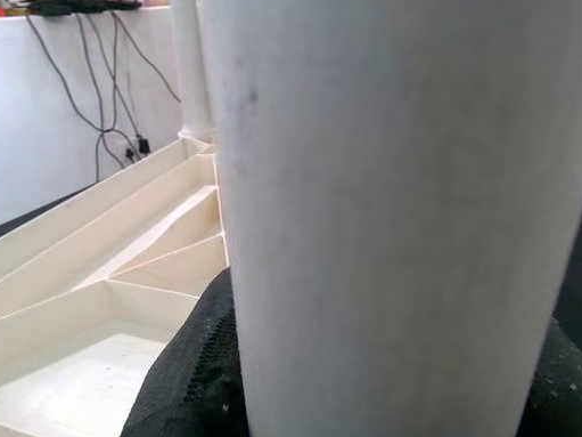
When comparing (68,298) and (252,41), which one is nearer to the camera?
(252,41)

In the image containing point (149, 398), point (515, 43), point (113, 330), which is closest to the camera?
point (515, 43)

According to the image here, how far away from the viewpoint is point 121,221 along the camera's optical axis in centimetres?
38.2

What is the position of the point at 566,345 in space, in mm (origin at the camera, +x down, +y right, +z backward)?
(20, 43, -69)

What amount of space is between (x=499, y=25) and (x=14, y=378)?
30.1 centimetres

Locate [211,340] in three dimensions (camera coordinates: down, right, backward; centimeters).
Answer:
(1.8, -1.2, -6.9)

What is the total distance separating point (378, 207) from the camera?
49 mm

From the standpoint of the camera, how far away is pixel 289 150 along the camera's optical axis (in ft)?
0.163

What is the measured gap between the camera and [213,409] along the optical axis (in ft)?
0.202

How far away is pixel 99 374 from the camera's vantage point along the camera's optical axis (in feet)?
0.855

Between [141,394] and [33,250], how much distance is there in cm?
33.1

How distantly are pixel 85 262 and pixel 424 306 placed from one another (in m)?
0.344

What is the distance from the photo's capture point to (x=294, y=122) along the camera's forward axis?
0.158ft

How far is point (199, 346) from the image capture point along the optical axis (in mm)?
68

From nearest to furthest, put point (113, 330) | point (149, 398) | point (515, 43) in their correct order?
point (515, 43) < point (149, 398) < point (113, 330)

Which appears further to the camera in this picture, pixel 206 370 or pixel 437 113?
pixel 206 370

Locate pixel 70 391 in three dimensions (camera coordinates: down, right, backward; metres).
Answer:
(0.092, -0.117, -0.251)

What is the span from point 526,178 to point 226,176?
0.035m

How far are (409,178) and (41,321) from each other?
29.6 cm

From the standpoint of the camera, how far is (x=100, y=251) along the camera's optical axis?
0.363 metres

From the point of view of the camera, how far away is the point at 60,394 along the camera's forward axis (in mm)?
251

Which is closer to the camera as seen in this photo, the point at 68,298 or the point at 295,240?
the point at 295,240

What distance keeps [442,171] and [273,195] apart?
19mm
